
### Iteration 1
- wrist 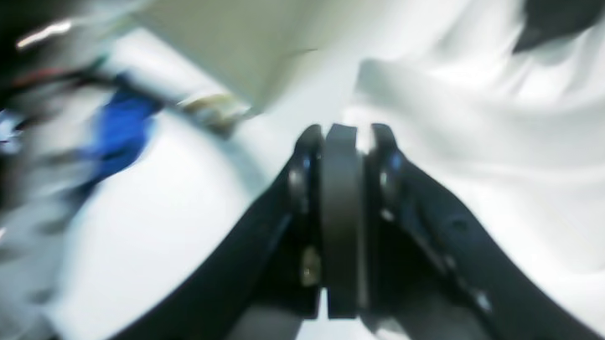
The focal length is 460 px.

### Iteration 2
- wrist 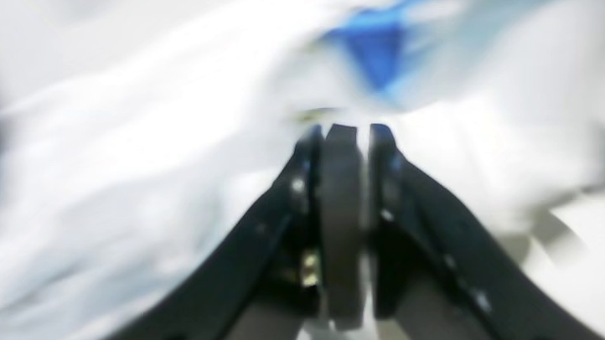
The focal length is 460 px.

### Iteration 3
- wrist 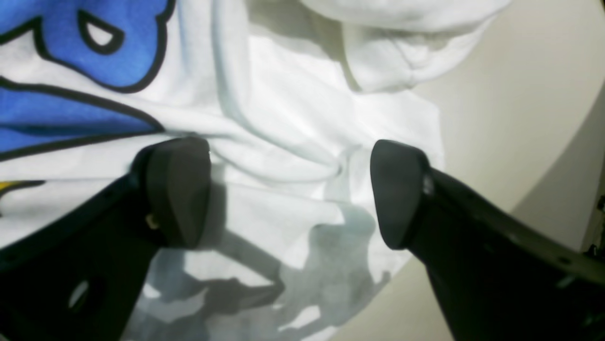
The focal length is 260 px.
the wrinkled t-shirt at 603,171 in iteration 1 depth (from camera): 25.3 centimetres
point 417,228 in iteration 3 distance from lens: 7.5 centimetres
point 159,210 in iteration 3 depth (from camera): 7.1 centimetres
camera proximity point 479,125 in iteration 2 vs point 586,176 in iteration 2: point 586,176 in iteration 2
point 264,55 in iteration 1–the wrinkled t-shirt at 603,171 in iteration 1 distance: 40.8 centimetres
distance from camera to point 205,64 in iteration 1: 53.2 centimetres
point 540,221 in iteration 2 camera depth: 18.9 centimetres
